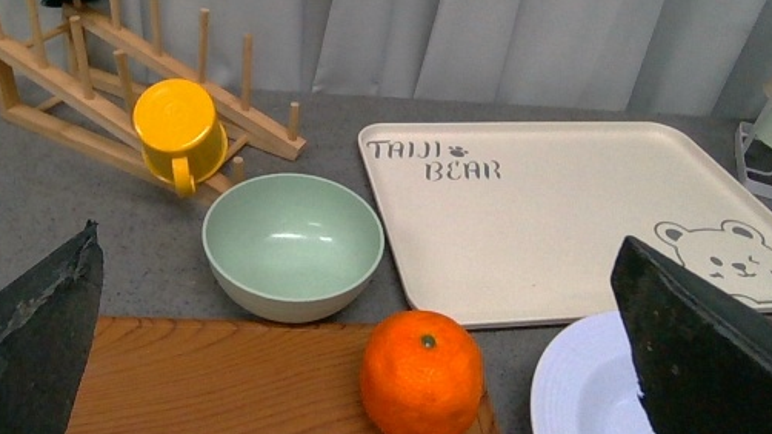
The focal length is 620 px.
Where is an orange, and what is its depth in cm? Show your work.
Location: (422, 376)
Opposite edges: (360, 370), (484, 390)
Apparent size = √((484 − 360)² + (390 − 370)²) = 126 px
Physical size ≈ 7.2 cm
Distance from the camera = focal length × physical size ÷ apparent size = 620 × 7.2 ÷ 126 = 35.4 cm
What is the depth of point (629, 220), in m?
0.584
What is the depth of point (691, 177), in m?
0.655
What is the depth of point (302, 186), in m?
0.515
